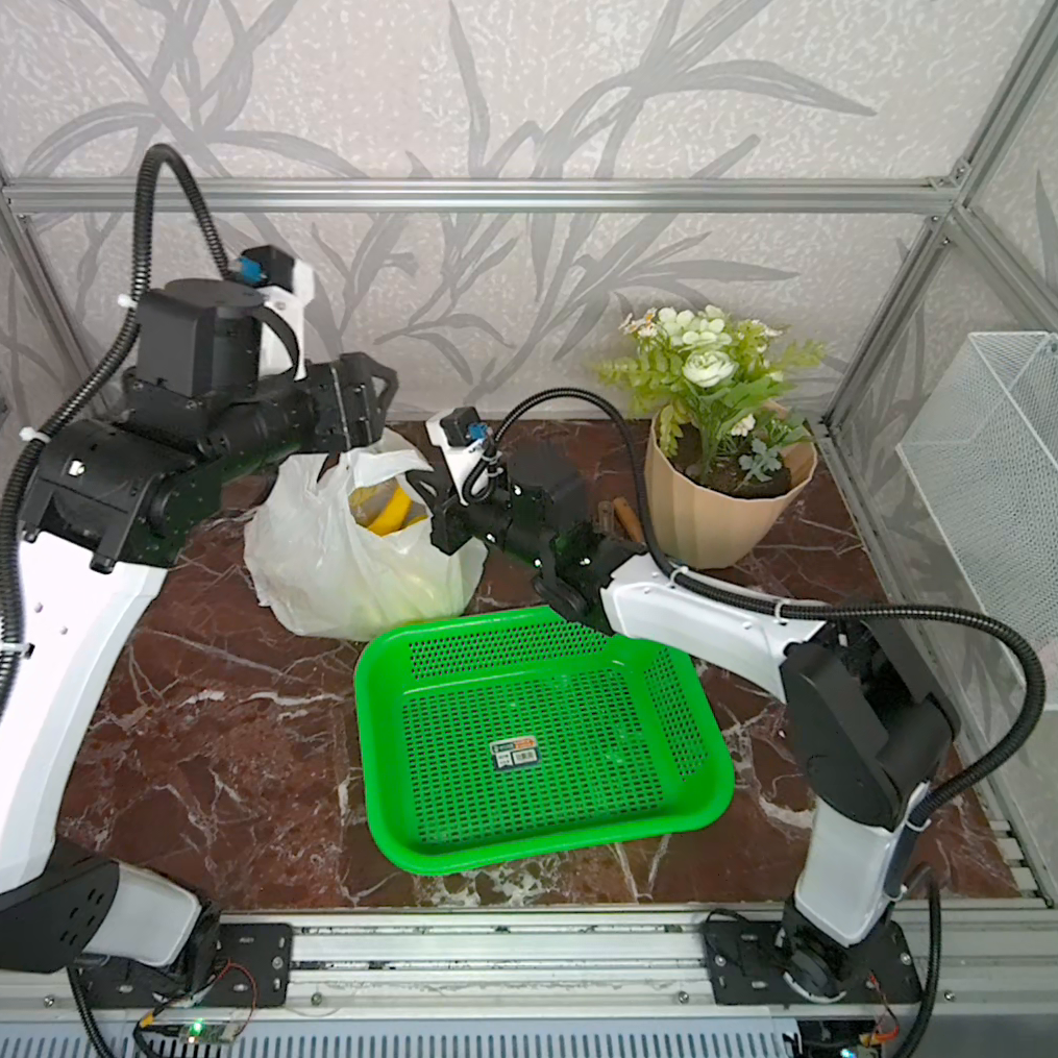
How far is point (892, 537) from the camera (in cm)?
113.3
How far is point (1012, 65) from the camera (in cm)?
85.8
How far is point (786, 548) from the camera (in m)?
1.076
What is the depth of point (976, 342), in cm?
79.2
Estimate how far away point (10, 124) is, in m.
0.899
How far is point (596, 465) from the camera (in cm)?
116.8
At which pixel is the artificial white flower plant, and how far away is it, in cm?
(710, 379), 85.7 cm
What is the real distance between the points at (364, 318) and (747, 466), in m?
0.571
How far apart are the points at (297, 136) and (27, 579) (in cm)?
70.6
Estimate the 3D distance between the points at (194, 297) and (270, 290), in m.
0.097
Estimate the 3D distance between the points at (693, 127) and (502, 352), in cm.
40.3
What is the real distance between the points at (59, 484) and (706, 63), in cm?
83.3
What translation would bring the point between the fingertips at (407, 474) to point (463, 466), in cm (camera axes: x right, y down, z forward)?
5.9, -0.7, -9.5
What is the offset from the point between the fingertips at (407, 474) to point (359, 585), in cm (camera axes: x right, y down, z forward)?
-5.6, 12.6, 2.9
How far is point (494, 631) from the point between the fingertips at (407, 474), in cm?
21.2
